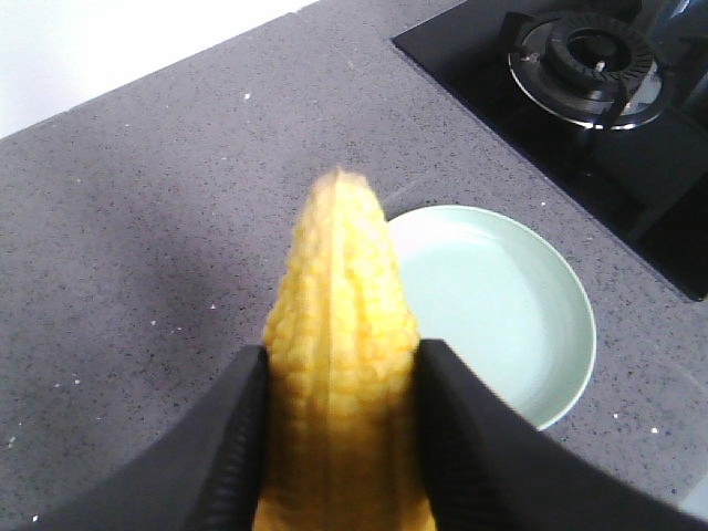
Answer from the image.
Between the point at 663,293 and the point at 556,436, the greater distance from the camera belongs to the point at 663,293.
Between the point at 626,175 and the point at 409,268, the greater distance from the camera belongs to the point at 626,175.
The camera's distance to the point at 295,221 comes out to 49.5 cm.
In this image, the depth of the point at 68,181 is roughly 50.4 cm.
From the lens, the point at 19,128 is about 53.0 cm away.
